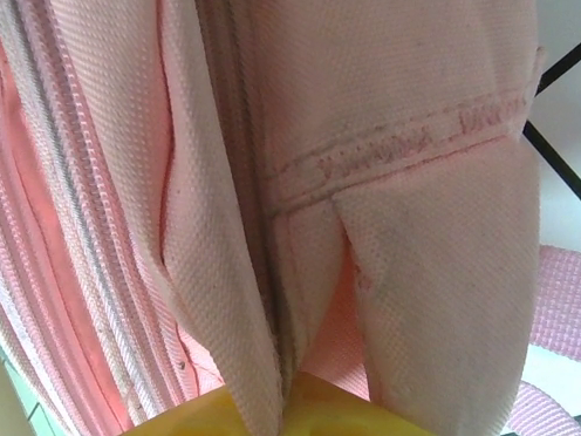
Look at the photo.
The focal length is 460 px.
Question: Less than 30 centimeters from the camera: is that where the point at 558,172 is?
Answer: Yes

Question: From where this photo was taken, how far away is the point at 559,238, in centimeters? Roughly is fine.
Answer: 16 centimeters

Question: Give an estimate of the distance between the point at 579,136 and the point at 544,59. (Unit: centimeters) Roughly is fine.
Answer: 3 centimeters

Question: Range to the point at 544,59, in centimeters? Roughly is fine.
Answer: 15 centimeters

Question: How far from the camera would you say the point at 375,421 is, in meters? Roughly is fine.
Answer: 0.07 meters

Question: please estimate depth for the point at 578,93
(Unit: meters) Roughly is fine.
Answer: 0.15 meters

